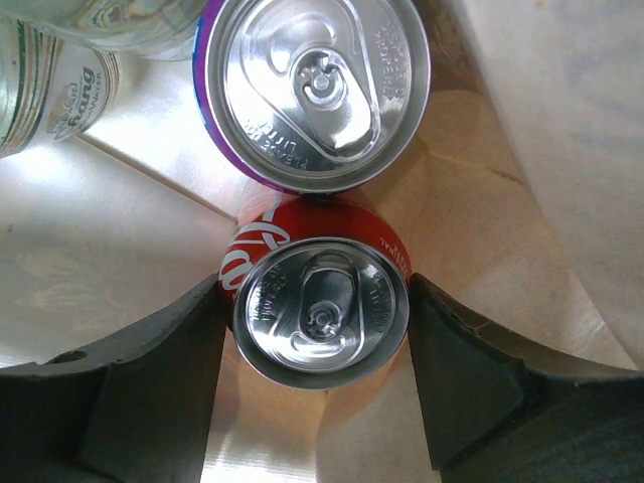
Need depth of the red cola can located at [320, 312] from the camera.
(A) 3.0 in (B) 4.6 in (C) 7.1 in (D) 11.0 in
(B) 4.6 in
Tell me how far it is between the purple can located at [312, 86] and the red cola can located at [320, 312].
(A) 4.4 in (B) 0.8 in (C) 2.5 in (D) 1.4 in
(C) 2.5 in
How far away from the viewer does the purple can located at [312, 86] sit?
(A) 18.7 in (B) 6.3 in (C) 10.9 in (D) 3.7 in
(D) 3.7 in
